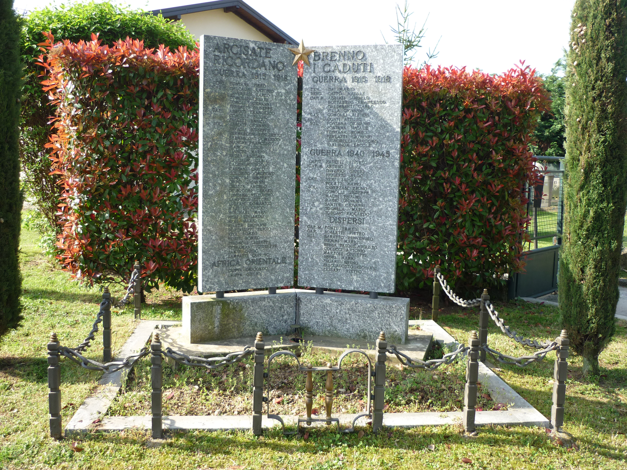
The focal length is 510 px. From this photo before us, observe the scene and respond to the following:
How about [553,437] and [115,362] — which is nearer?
[553,437]

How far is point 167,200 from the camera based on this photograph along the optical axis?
8.07 meters

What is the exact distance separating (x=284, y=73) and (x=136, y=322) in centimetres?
405

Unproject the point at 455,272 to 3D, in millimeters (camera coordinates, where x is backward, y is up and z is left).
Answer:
(-8484, -620, -2376)

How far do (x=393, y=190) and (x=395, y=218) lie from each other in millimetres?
345

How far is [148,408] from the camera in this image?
15.7 feet

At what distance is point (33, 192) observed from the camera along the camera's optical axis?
9.99 m

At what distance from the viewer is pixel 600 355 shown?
6.68 metres

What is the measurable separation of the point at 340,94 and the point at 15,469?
4.98 meters

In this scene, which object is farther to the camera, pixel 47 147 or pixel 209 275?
pixel 47 147

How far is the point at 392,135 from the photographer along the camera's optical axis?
613 centimetres

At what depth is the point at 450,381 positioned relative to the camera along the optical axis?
5.46 metres

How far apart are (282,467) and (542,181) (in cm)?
803

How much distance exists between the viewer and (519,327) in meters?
7.80

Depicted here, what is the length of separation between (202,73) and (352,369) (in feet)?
12.4

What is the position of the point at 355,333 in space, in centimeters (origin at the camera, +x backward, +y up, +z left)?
(-636, -123, -52)

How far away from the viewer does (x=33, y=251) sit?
12203 millimetres

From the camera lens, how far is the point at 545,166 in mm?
11367

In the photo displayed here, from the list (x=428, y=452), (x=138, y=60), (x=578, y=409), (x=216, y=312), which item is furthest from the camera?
(x=138, y=60)

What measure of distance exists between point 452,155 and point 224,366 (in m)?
5.20

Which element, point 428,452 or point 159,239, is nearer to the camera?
point 428,452

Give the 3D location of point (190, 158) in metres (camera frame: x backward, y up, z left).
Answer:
(-8.05, 1.21, 1.95)

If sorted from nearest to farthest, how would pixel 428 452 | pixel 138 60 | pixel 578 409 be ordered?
pixel 428 452 < pixel 578 409 < pixel 138 60
